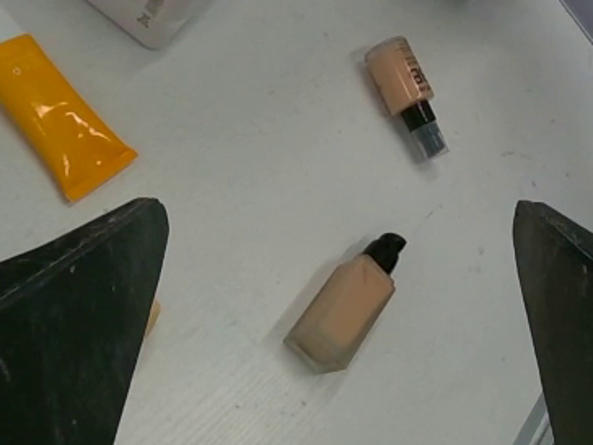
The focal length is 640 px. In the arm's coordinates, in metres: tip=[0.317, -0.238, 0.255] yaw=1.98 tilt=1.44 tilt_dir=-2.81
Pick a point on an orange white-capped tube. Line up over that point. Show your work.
Orange white-capped tube: pixel (83, 154)
Going straight down, the gripper lands at: (101, 374)
Error right in the image ≈ -0.036 m
Error up in the image ≈ 0.109 m
Image right, in the arm's axes = (cos(yaw), sin(yaw)) = (cos(1.98), sin(1.98)) = (-0.398, 0.917)
Image up, in the arm's axes = (-sin(yaw), cos(yaw)) = (-0.917, -0.398)
Move = error right × image right + error up × image up = -0.036 × (-0.398, 0.917) + 0.109 × (-0.917, -0.398) = (-0.086, -0.076) m
Goal = tip + move = (0.317, -0.238) + (-0.086, -0.076) = (0.231, -0.314) m
Distance to move = √((-0.086)² + (-0.076)²) = 0.115 m
Lined up already (within 0.02 m)? 0.115 ≥ 0.02, so no
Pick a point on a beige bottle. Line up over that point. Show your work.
Beige bottle: pixel (336, 323)
Going straight down, the gripper lands at: (101, 374)
Error right in the image ≈ 0.119 m
Error up in the image ≈ 0.038 m
Image right, in the arm's axes = (cos(yaw), sin(yaw)) = (cos(1.98), sin(1.98)) = (-0.398, 0.917)
Image up, in the arm's axes = (-sin(yaw), cos(yaw)) = (-0.917, -0.398)
Move = error right × image right + error up × image up = 0.119 × (-0.398, 0.917) + 0.038 × (-0.917, -0.398) = (-0.082, 0.094) m
Goal = tip + move = (0.317, -0.238) + (-0.082, 0.094) = (0.235, -0.144) m
Distance to move = √((-0.082)² + 0.094²) = 0.125 m
Lined up already (within 0.02 m)? 0.125 ≥ 0.02, so no
